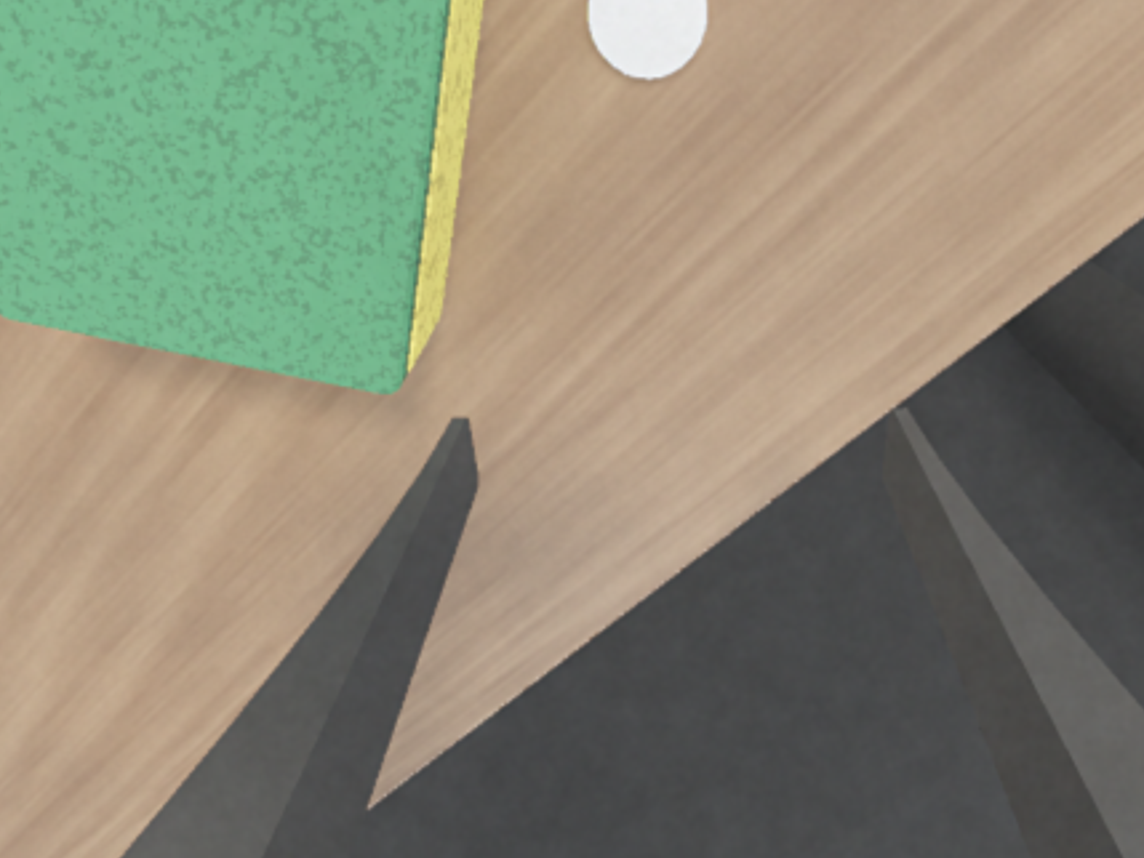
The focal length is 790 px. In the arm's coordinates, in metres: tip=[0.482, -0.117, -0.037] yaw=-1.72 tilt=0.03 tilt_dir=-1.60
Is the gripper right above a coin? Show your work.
Coin: pixel (646, 11)
Spot straight below the gripper: (671, 347)
Gap right in the picture: about -0.004 m
Gap up in the picture: about 0.073 m
Picture right, in the arm's axes = (cos(yaw), sin(yaw)) = (cos(-1.72), sin(-1.72)) = (-0.149, -0.989)
Picture up, in the arm's axes = (-sin(yaw), cos(yaw)) = (0.989, -0.149)
Move = gap right * picture right + gap up * picture up = -0.004 * (-0.149, -0.989) + 0.073 * (0.989, -0.149) = (0.073, -0.007) m
Goal = tip + move = (0.482, -0.117) + (0.073, -0.007) = (0.555, -0.124) m
Distance to move = sqrt(0.073^2 + (-0.007)^2) = 0.073 m
Lined up (within 0.02 m)? 0.073 >= 0.02, so no
